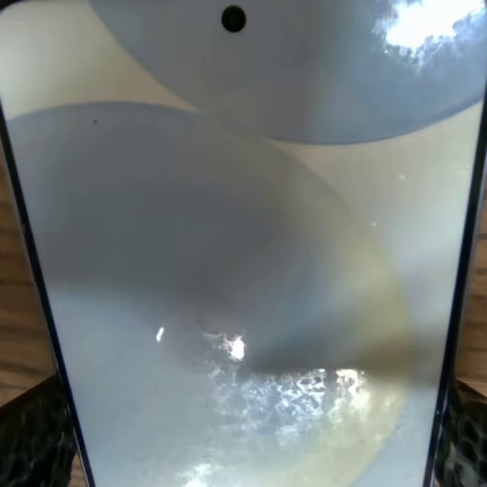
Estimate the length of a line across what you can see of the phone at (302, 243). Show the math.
Physical size ≈ 7.6 cm
Opposite edges: (25, 243), (472, 243)
Size in pixels = 472 - 25 = 447 px
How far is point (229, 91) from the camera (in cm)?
6.3
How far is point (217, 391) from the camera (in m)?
0.084
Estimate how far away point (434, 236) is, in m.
0.071
